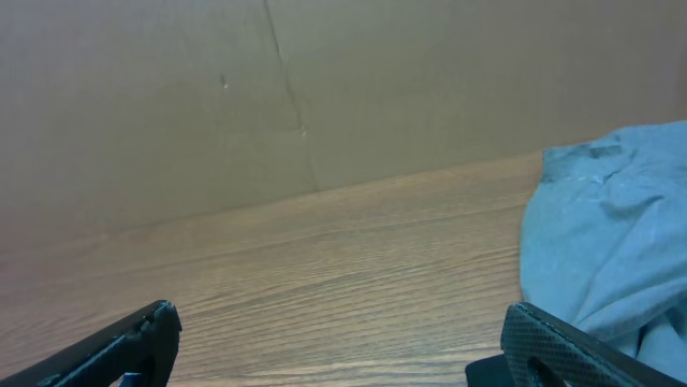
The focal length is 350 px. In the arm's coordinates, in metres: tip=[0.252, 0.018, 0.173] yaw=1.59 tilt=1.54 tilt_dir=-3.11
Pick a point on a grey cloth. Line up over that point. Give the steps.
Grey cloth: at (612, 237)
Where the gripper would land: below the picture
Error right in the picture ~ 0.213 m
Error up in the picture ~ 0.192 m
Picture right, in the arm's axes = (cos(yaw), sin(yaw)) = (cos(1.59), sin(1.59)) = (-0.019, 1.000)
Picture up, in the arm's axes = (-sin(yaw), cos(yaw)) = (-1.000, -0.019)
Move = error right * picture right + error up * picture up = 0.213 * (-0.019, 1.000) + 0.192 * (-1.000, -0.019) = (-0.196, 0.209) m
Target = tip + move = (0.252, 0.018) + (-0.196, 0.209) = (0.056, 0.227) m
Distance to move = sqrt((-0.196)**2 + 0.209**2) = 0.287 m
Lined up to begin with (within 0.02 m)? 0.287 >= 0.02, so no
